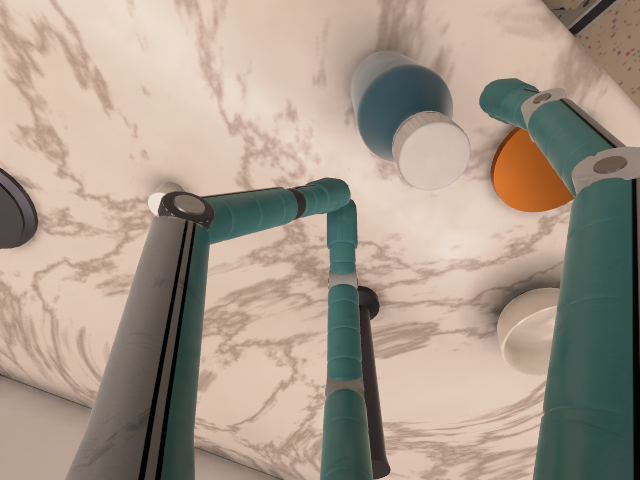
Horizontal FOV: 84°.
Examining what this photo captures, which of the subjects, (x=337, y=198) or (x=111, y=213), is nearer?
(x=337, y=198)

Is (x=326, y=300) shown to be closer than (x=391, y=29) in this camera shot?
No

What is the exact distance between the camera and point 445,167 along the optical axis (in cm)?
14.9

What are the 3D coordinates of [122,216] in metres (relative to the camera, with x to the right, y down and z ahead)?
(-0.210, -0.025, 0.375)

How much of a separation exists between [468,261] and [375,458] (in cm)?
22.6

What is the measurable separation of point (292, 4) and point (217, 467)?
2.259 ft

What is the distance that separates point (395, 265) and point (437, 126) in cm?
27.0

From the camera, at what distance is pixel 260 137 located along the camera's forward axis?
326 millimetres

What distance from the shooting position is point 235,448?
2.025 feet

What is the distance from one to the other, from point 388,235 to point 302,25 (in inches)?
8.28

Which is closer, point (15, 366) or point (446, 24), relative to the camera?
point (446, 24)

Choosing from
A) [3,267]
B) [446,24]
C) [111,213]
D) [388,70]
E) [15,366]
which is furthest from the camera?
[15,366]

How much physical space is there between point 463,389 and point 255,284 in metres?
0.34

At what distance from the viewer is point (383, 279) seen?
40.8 cm

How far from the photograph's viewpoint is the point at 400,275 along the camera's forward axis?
0.41 metres

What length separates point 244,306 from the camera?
43.8 cm

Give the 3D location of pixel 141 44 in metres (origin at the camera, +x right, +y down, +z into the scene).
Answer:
(-0.146, -0.160, 0.288)

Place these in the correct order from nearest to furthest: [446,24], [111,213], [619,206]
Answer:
[619,206] < [446,24] < [111,213]

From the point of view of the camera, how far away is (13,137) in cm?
33.3

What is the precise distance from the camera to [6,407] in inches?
19.80

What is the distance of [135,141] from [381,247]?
0.873ft

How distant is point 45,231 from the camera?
38.9cm

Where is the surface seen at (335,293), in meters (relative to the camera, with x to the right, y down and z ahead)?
(0.007, 0.024, 0.159)
